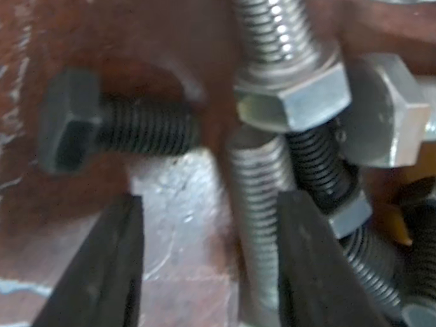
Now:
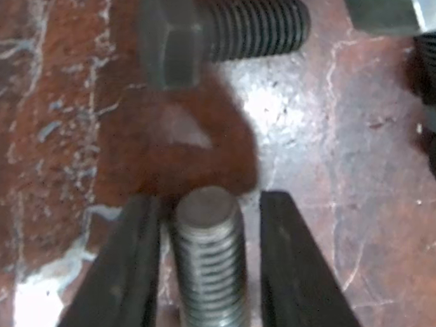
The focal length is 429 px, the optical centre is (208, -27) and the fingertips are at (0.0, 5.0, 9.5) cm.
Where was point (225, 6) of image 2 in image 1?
[127, 103]
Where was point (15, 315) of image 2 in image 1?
out of view
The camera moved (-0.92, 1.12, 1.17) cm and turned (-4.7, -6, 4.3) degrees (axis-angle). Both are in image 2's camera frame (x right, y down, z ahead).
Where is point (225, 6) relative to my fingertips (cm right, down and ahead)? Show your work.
In image 1: (127, 103)
Lens distortion: small, but non-square pixels can throw off triangulation
Depth by eye ~ 7.9 cm
Right of the camera = (x - centre x) * depth / focal length = (225 - 208) * 7.9 / 429 = 0.3 cm
Down from the camera = (y - centre y) * depth / focal length = (6 - (-27)) * 7.9 / 429 = 0.6 cm
From the fingertips = (right, down, depth) - fingertips = (0.3, 0.6, 7.9) - (0.0, 5.0, 9.5) = (0.3, -4.4, -1.6) cm
Between the fingers? no
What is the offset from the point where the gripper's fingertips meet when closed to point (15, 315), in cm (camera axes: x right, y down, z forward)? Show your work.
In image 1: out of view, so can't triangulate
Depth by eye ~ 9.6 cm
Right of the camera ~ -4.3 cm
Down from the camera ~ 7.2 cm
From the fingertips = (right, down, depth) - fingertips = (-4.3, 7.2, 9.6) - (0.0, 5.0, 9.5) = (-4.3, 2.2, 0.1) cm
Between the fingers? no
